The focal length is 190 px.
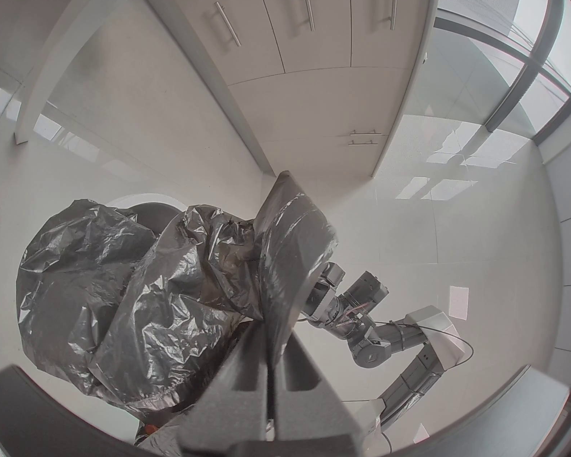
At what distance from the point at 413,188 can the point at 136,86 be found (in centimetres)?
148.6

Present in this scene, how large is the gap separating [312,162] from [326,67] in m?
0.629

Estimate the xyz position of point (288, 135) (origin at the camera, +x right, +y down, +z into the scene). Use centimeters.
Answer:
(2.3, -46.0, 86.5)

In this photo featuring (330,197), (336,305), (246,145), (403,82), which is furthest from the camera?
(330,197)

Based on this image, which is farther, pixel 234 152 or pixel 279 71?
pixel 234 152

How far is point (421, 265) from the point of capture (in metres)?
1.015

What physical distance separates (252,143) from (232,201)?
0.382 m

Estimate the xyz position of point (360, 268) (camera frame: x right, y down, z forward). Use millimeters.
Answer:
(455, 240, 1088)

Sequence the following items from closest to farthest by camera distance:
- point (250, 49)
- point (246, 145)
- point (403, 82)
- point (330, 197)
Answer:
1. point (250, 49)
2. point (403, 82)
3. point (246, 145)
4. point (330, 197)

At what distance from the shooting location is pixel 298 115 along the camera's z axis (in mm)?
728

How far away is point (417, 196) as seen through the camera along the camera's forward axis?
1.106 m

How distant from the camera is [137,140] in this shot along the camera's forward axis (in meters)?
0.360

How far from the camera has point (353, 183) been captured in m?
1.208

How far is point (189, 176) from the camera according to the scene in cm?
57.6

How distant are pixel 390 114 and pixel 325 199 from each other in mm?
655

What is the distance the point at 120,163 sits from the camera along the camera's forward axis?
32.2 centimetres

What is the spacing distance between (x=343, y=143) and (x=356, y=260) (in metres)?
0.670

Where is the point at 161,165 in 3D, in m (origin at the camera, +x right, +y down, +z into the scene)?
(-0.353, -0.181, 0.451)

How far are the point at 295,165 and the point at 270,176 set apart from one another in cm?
26.9

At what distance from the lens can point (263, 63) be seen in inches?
19.11

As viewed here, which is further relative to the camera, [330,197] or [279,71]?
[330,197]

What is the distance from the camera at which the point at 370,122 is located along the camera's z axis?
73.1 centimetres

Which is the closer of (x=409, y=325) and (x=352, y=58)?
(x=409, y=325)
